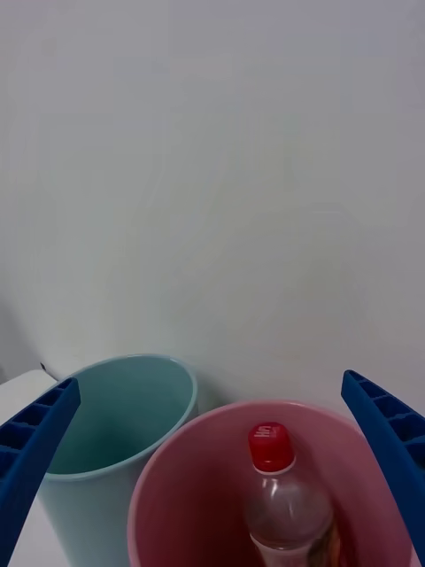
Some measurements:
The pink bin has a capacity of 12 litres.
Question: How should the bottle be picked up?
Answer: Reach in from above, grip it gently around the cap or neck, and lift it straight up without hitting the rim.

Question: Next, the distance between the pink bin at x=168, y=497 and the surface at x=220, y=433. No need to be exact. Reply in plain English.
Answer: distance from the pink bin at x=168, y=497 to the surface at x=220, y=433 is roughly 59 mm

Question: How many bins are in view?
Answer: There are two bins in view.

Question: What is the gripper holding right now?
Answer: Nothing

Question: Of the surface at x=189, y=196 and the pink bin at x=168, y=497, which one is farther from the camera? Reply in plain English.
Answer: For the pink bin at x=168, y=497 versus the surface at x=189, y=196, the deeper object is the surface at x=189, y=196.

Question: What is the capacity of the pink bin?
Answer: 12 litres

